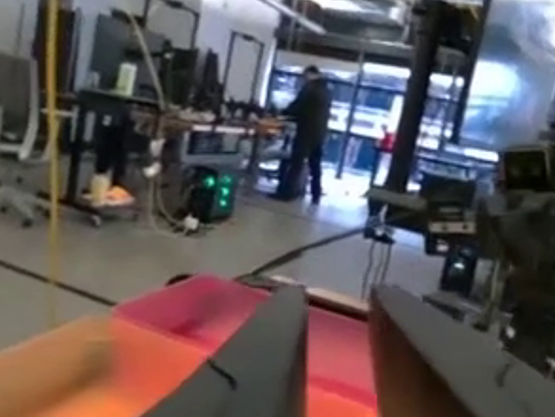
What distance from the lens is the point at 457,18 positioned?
1.214 metres

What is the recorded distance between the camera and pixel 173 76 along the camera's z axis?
16.406ft

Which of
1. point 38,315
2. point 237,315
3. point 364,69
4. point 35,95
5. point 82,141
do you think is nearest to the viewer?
point 237,315

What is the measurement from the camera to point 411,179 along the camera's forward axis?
49.93 inches

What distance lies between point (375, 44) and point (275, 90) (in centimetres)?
100.6

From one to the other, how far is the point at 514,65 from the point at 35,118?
3.509 meters

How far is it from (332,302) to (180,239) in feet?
12.049

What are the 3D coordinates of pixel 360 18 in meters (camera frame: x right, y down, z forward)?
(0.768, -1.757, 5.629)

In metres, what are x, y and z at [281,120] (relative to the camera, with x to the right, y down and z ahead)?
(0.033, -0.812, 5.652)

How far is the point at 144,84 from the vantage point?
470.2cm

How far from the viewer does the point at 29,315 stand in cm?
273.4

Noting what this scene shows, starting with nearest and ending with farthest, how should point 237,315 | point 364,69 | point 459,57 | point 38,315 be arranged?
point 237,315
point 459,57
point 38,315
point 364,69

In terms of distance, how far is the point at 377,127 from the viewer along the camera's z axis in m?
5.523

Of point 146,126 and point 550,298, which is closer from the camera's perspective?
point 550,298

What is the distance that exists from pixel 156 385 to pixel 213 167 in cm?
468.9

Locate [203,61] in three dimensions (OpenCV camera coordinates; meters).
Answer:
(-0.648, -1.286, 5.351)

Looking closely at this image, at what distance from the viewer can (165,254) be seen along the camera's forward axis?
13.204 feet

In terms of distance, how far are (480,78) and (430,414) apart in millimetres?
1151

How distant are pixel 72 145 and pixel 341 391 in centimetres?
442.6

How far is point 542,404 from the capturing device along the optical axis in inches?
2.47

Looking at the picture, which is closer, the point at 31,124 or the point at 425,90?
the point at 425,90

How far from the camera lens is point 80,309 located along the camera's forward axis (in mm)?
2914

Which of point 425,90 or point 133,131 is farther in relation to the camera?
point 133,131
